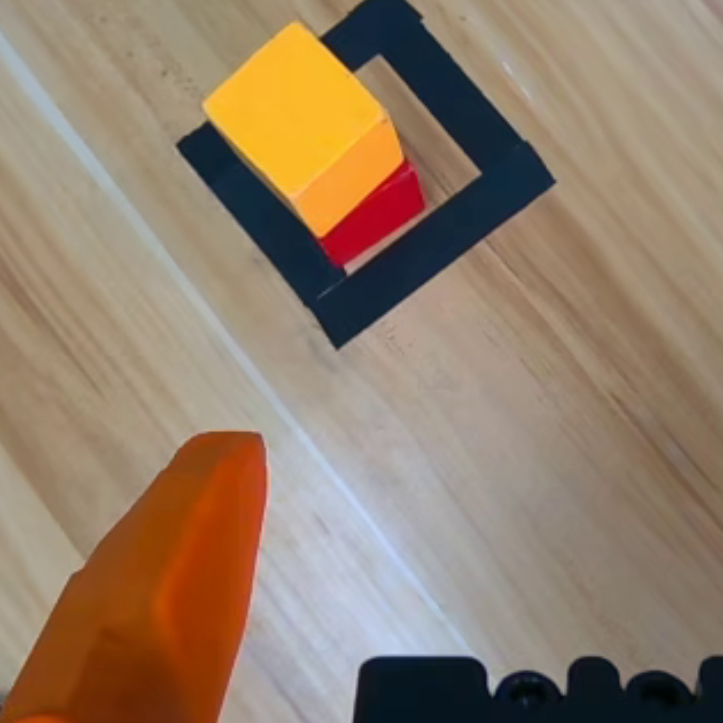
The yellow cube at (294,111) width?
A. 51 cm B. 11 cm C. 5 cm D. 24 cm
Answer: C.
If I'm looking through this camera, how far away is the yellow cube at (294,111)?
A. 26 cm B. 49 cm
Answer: A.
